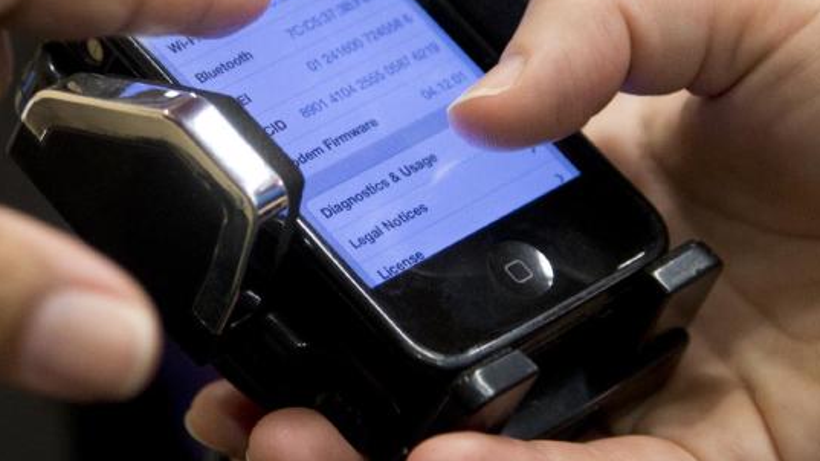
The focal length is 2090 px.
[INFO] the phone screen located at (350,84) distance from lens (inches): 14.3
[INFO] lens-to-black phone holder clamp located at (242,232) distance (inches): 12.3
